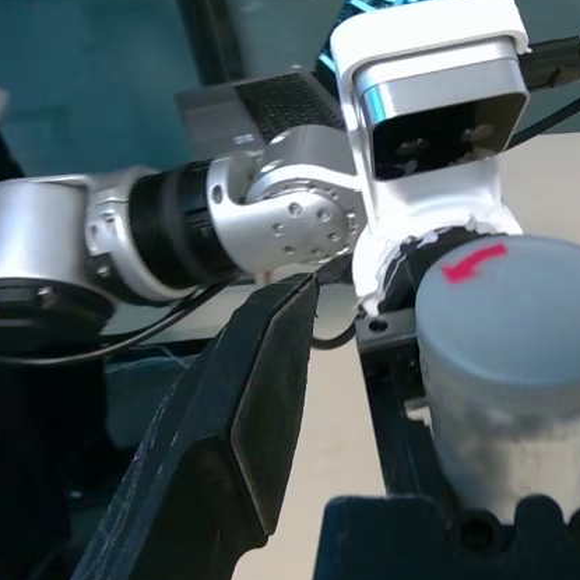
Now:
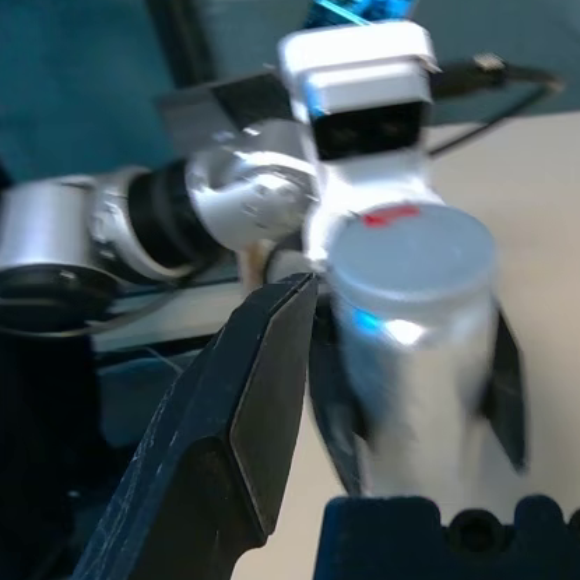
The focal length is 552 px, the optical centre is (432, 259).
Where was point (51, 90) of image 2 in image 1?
[78, 81]
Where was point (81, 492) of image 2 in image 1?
[83, 493]
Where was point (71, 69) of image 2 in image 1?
[100, 61]
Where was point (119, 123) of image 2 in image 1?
[144, 118]
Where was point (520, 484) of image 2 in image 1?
hidden
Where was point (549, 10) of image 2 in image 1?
out of view
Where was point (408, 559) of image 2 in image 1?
on the gripper
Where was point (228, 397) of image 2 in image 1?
on the gripper
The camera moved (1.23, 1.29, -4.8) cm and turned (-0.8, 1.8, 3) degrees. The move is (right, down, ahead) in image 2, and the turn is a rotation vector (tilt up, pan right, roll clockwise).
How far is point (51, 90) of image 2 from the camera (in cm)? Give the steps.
Same point in image 1: (78, 81)
Lens distortion: small
Corrected for the turn = (78, 81) rotated by (0.8, -1.8, -3) degrees = (42, 88)
Parallax in x = 42 - 51 = -9 px, too small to triangulate
Estimated depth ≈ 128.8 cm
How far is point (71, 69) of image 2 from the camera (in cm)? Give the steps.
Same point in image 1: (100, 61)
Lens distortion: small
Corrected for the turn = (100, 61) rotated by (0.8, -1.8, -3) degrees = (64, 67)
Parallax in x = 64 - 71 = -7 px, too small to triangulate
Estimated depth ≈ 126.7 cm
